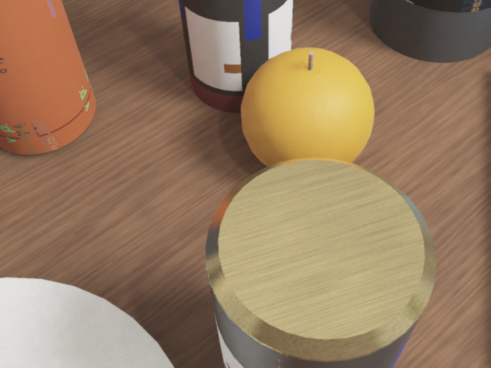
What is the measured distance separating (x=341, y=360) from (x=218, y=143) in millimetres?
211

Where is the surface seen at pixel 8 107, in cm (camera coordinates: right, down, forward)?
(-12.5, -4.0, 30.7)

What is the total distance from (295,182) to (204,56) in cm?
17.2

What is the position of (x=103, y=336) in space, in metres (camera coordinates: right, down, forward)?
(-0.065, 0.069, 0.264)

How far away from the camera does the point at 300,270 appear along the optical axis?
0.160 meters

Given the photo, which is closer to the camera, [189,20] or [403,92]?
[189,20]

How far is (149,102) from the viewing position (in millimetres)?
367

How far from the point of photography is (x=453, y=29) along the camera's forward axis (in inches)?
14.05

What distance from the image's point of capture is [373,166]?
1.088 ft

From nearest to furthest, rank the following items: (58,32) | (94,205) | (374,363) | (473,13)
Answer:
(374,363), (58,32), (94,205), (473,13)

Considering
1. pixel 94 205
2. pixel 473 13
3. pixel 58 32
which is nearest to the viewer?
pixel 58 32

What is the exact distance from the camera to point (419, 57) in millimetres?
380

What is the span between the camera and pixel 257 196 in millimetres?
174

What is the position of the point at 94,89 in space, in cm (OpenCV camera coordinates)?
(-9.7, -6.1, 37.5)

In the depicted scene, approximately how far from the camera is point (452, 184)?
1.059ft

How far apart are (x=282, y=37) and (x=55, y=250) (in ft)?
0.556

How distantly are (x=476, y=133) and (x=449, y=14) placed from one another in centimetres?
7.3

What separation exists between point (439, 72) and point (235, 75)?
0.137 meters

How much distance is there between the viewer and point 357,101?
286 millimetres

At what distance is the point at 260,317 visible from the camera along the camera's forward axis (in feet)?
0.499

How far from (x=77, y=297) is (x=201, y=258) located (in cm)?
6.4

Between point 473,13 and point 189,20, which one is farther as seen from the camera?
point 473,13
